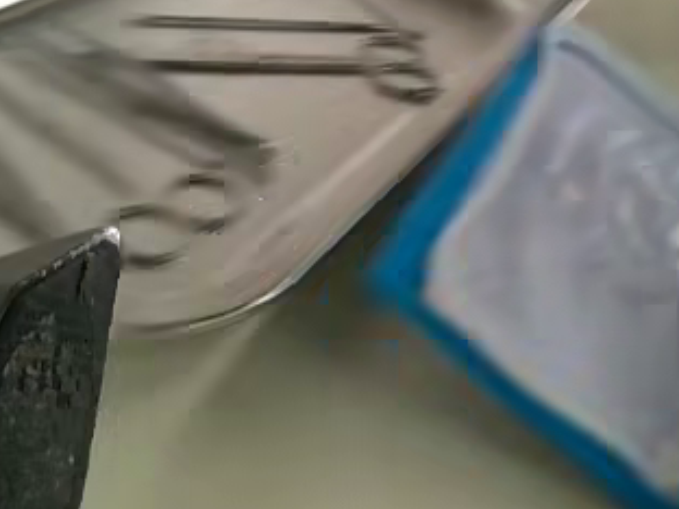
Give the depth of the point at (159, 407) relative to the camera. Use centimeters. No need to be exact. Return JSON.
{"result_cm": 18}
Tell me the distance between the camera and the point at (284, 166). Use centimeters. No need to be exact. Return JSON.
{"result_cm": 25}
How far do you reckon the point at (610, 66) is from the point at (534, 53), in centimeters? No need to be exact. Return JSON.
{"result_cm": 3}
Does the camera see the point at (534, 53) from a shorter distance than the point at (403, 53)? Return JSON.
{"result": true}
